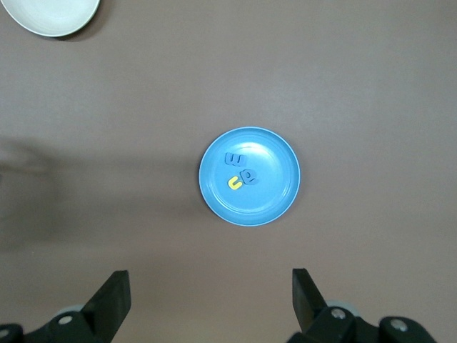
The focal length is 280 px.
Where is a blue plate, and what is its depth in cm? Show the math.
Location: (250, 168)
Endpoints: (199, 176), (299, 176)
Apparent span = 299 - 199 = 100 px
Actual span ≈ 19.6 cm
Distance = focal length · actual span / apparent span = 280 · 19.6 / 100 = 54.9 cm
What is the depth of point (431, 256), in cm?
57.6
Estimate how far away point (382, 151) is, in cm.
54.7
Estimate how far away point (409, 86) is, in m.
0.526
